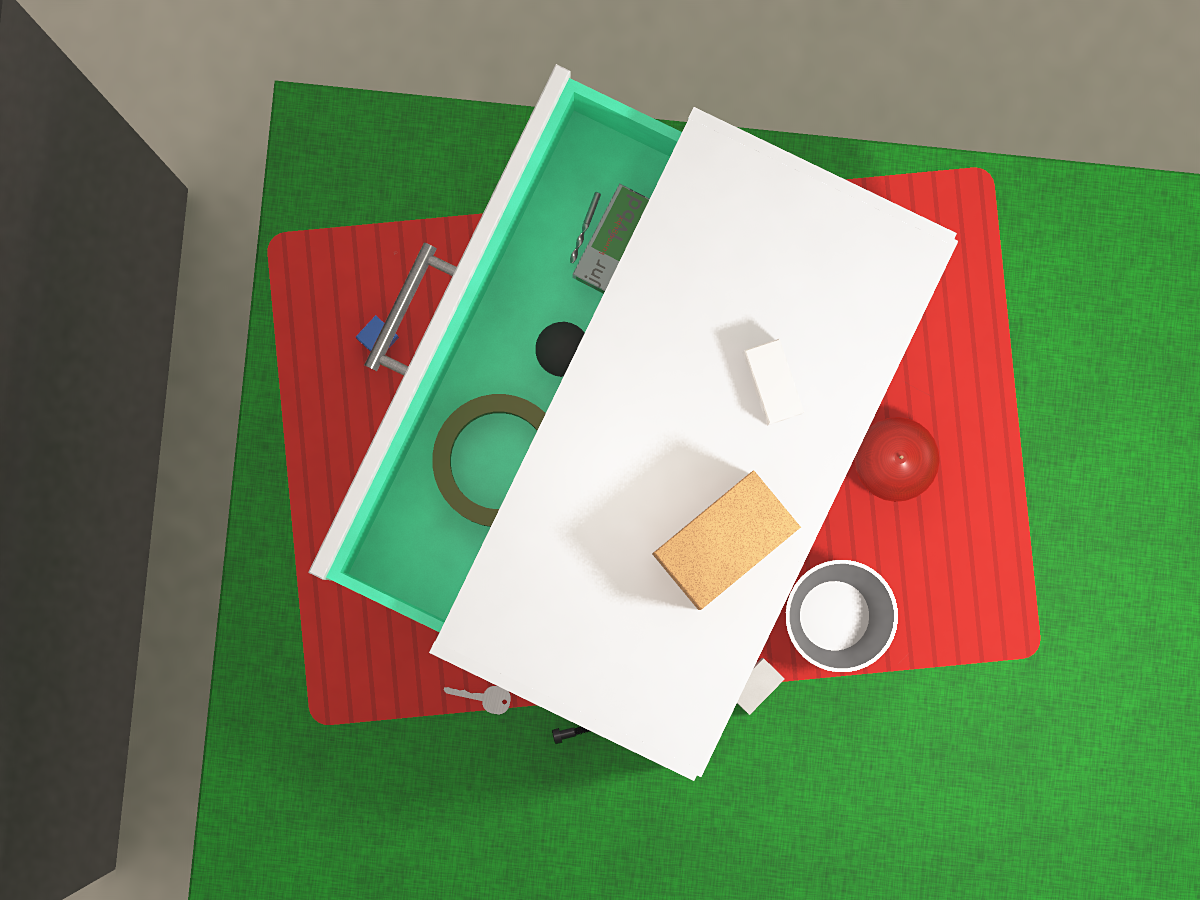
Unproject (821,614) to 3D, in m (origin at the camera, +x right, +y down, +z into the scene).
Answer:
(0.182, 0.135, 2.751)

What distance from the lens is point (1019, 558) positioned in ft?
9.05

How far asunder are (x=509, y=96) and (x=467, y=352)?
115.1 centimetres

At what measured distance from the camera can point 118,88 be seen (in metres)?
3.72

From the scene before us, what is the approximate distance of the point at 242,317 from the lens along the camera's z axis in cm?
371.0

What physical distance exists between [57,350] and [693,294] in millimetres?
698

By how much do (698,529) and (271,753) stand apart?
508mm

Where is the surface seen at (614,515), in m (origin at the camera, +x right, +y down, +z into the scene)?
(0.011, 0.049, 2.483)

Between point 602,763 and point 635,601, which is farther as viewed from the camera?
point 602,763

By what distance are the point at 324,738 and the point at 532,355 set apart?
379mm

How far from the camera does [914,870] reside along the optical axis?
274.6cm

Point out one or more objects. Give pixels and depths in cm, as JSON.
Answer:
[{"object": "block", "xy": [759, 686], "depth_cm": 272.6}, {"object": "cup", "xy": [841, 616], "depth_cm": 275.1}]

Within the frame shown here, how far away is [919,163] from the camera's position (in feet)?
9.10

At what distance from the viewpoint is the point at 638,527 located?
248.3 centimetres

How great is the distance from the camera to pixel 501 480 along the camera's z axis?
261.3 cm

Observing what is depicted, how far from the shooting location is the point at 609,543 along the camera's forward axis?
2.48 meters

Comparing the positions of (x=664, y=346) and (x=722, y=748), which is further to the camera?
(x=722, y=748)
